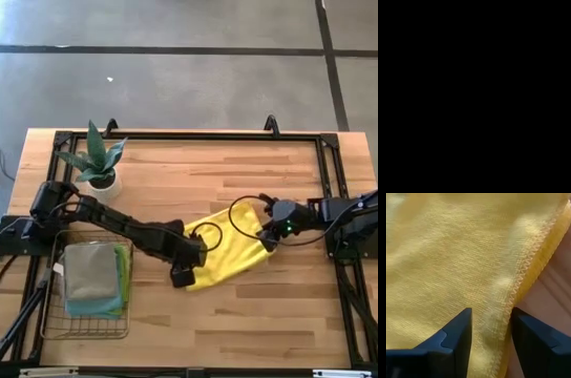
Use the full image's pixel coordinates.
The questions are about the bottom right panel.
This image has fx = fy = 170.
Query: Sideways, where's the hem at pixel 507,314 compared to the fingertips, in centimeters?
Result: right by 1.0cm
